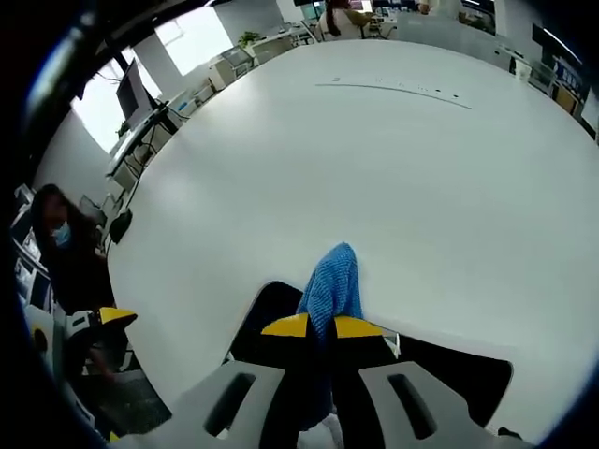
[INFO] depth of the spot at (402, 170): 17.8 cm.
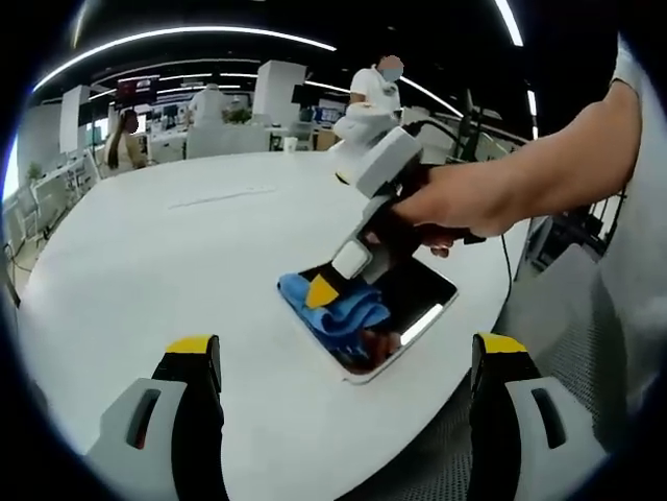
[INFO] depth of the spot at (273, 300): 26.7 cm.
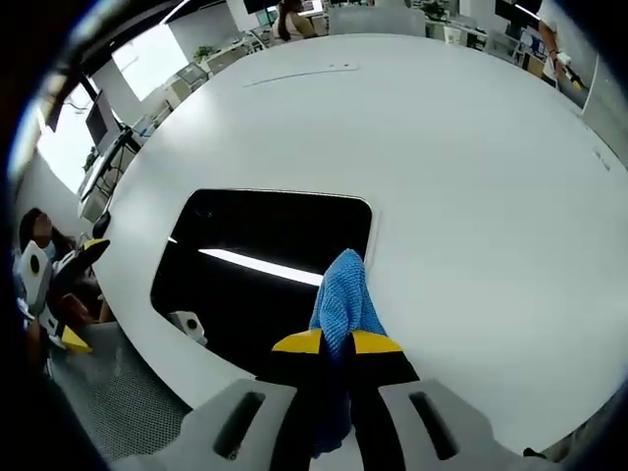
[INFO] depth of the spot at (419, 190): 16.6 cm.
